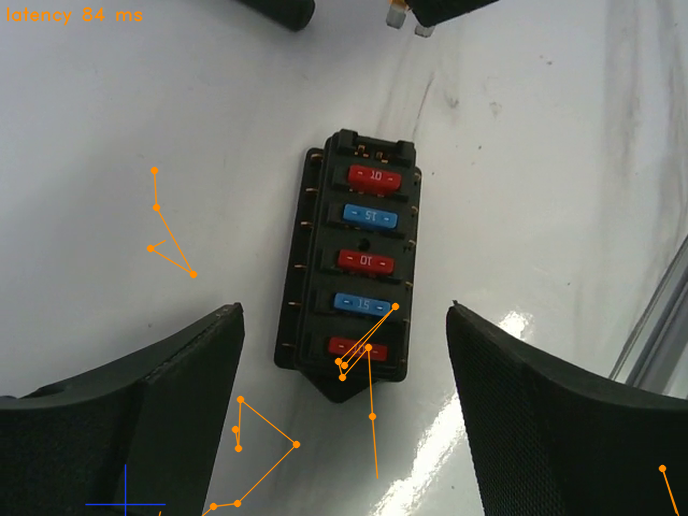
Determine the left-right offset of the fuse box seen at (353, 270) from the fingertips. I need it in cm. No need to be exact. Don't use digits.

One centimetre to the right

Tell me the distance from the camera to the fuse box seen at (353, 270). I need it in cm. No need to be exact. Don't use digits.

Fifteen centimetres

